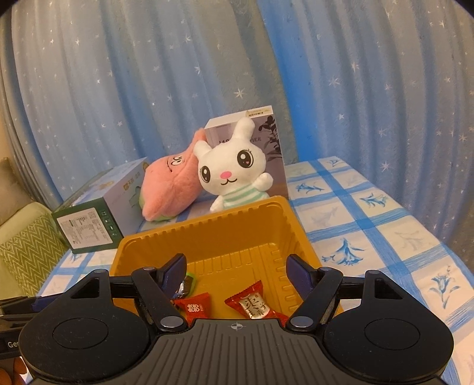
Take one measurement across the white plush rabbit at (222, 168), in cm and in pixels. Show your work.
Real size ≈ 12.1 cm
Edges: (198, 177), (264, 154)
Apparent size = √((264 - 198)² + (177 - 154)²) = 70 px
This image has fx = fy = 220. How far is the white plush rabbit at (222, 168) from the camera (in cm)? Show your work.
Depth = focal length · real size / apparent size = 220 · 12.1 / 70 = 38.0 cm
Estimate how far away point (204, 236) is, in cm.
33.1
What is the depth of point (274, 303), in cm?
25.5
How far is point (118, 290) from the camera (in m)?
0.080
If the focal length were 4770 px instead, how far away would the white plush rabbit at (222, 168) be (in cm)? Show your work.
Depth = focal length · real size / apparent size = 4770 · 12.1 / 70 = 824.5 cm
